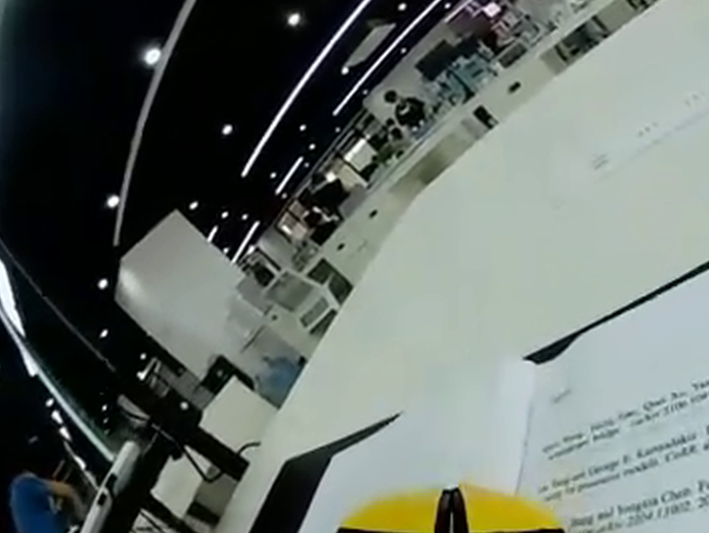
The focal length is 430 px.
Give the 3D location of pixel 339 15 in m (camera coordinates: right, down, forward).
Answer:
(-0.318, -2.942, 4.364)

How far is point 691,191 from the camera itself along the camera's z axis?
15.0 centimetres

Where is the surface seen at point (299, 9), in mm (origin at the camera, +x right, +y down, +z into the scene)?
(-710, -2697, 3865)

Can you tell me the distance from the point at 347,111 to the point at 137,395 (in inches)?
228.93

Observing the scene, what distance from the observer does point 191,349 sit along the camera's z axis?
4267 millimetres

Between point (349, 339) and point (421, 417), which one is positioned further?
point (349, 339)

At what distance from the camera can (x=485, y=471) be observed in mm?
135

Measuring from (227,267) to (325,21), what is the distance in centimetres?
297.9

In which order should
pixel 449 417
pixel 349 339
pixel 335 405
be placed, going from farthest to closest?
pixel 349 339
pixel 335 405
pixel 449 417

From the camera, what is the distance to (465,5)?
412.9cm

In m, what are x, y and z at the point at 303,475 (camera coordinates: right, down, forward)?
(-0.047, 0.165, 0.309)

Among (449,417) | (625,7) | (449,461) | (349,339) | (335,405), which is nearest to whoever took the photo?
(449,461)

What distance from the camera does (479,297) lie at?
276mm

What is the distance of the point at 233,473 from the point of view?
0.52m

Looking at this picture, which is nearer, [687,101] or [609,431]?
[609,431]

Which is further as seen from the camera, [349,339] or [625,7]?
[625,7]

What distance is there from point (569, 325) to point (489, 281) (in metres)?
0.11

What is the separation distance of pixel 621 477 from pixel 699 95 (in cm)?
26.7

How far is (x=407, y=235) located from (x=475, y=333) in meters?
0.49

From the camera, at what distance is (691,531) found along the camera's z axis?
0.06 m

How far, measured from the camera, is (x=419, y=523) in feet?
0.27

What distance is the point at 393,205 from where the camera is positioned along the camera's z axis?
253.9cm

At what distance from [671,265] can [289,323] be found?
132.44 inches
